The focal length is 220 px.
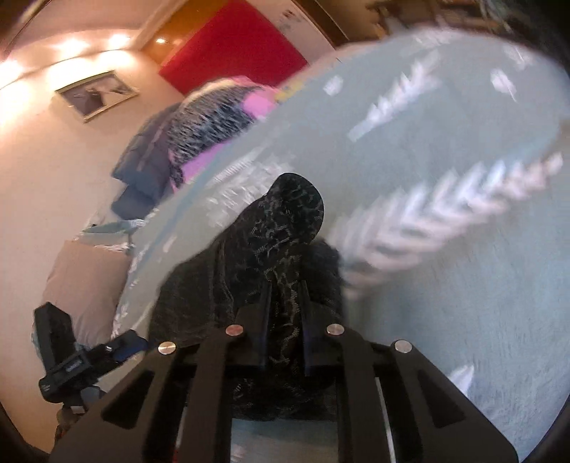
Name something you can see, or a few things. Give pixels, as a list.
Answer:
- pants [285,228]

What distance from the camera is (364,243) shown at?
19.5cm

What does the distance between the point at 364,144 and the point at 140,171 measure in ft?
4.844

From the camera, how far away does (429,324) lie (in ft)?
0.354

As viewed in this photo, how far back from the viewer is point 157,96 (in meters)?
2.198

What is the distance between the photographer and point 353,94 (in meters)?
0.387

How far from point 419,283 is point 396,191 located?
10.7 centimetres

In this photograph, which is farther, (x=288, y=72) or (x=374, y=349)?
(x=288, y=72)

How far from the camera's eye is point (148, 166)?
131.5 centimetres

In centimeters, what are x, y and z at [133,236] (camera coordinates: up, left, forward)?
(-1.5, 76.4, 93.7)

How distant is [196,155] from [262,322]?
1.136 meters

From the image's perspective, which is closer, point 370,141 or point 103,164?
point 370,141

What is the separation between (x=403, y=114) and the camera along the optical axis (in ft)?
0.839

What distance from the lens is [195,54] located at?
2.282m

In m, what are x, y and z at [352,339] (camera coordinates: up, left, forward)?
(-0.040, -0.027, 0.073)

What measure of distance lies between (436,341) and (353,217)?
0.497 feet

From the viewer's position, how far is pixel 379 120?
286 millimetres

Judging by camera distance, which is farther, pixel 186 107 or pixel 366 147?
pixel 186 107
